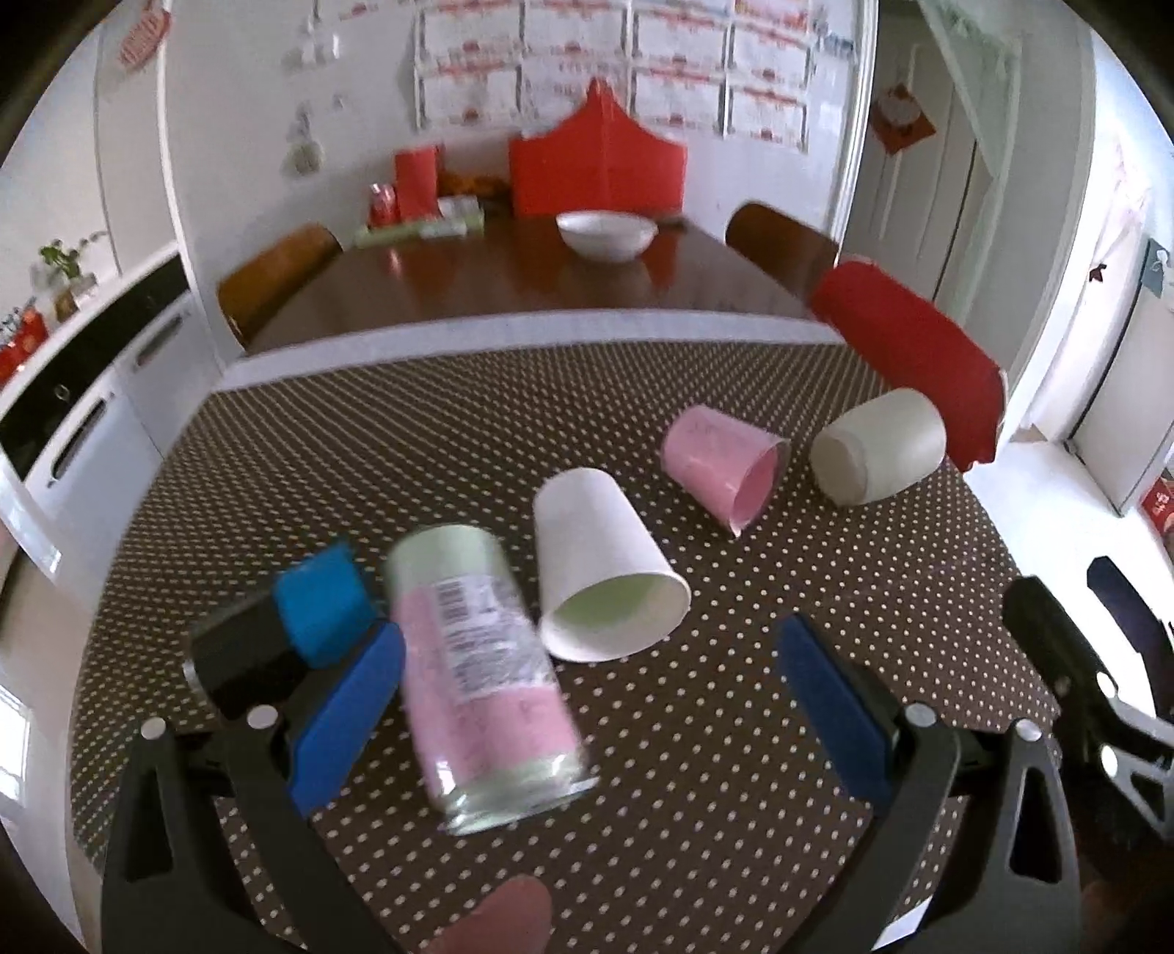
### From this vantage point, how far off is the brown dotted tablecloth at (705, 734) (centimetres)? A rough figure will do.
20 cm

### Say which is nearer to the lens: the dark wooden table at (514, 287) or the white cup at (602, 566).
the white cup

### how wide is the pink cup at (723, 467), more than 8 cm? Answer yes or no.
no

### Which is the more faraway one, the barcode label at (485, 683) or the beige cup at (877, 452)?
the beige cup

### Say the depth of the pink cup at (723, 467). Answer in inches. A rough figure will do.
10 in

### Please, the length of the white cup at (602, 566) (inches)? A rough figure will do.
4 in

